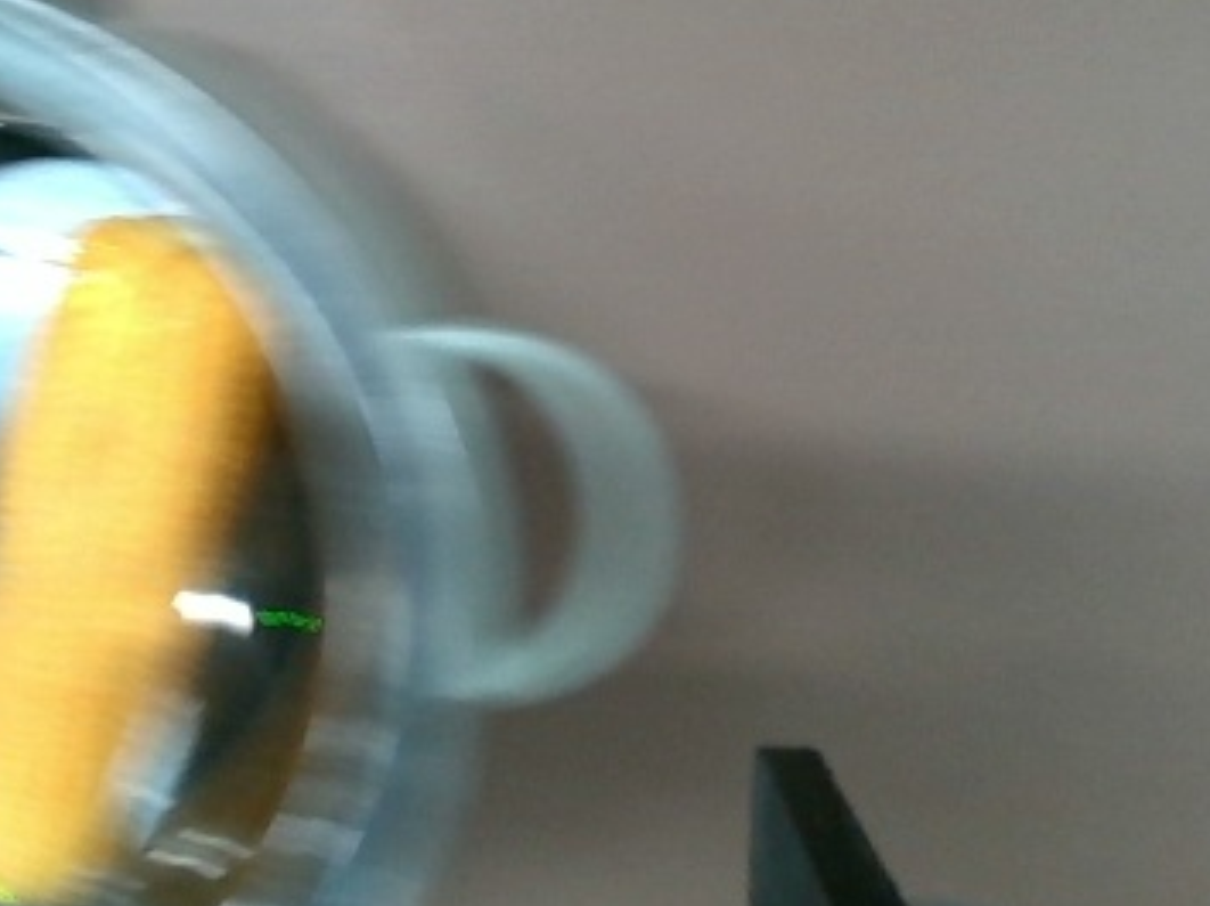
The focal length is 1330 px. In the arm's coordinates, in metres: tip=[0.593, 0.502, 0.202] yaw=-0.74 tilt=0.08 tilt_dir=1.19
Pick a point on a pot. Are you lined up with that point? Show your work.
Pot: pixel (384, 497)
Spot straight below the gripper: (409, 613)
Gap right in the image ≈ -0.005 m
Gap up in the image ≈ 0.021 m
Image right, in the arm's axes = (cos(yaw), sin(yaw)) = (cos(-0.74), sin(-0.74)) = (0.738, -0.674)
Image up, in the arm's axes = (-sin(yaw), cos(yaw)) = (0.674, 0.738)
Move = gap right · image right + gap up · image up = -0.005 · (0.738, -0.674) + 0.021 · (0.674, 0.738) = (0.010, 0.019) m
Goal = tip + move = (0.593, 0.502) + (0.010, 0.019) = (0.603, 0.521) m
Length of the move = √(0.010² + 0.019²) = 0.021 m
Lined up (within 0.02 m)? 0.021 ≥ 0.02, so no
